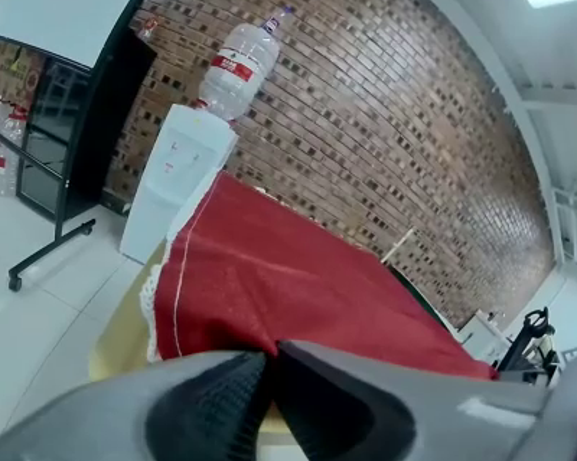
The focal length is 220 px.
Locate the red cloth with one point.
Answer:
(289, 285)

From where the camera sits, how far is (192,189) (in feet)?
3.011

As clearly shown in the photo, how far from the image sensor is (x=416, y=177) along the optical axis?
4.906ft

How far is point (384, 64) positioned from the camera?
1.155 meters

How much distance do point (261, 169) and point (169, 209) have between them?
619mm

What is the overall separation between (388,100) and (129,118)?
5.365ft

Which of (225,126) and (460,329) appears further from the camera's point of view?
(460,329)

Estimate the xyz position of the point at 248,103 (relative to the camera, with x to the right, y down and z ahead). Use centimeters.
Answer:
(-18.9, -63.4, 98.4)

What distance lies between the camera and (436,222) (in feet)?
5.531

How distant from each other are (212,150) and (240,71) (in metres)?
0.367

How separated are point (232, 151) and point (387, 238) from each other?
131.0cm

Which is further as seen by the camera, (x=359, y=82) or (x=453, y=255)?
(x=453, y=255)

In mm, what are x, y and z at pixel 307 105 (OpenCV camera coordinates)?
(122, -746, 1210)

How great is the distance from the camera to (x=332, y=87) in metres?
1.184

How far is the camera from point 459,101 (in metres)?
1.301

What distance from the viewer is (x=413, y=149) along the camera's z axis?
1.405 meters

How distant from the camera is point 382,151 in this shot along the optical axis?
54.59 inches

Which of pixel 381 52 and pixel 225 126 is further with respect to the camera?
pixel 381 52
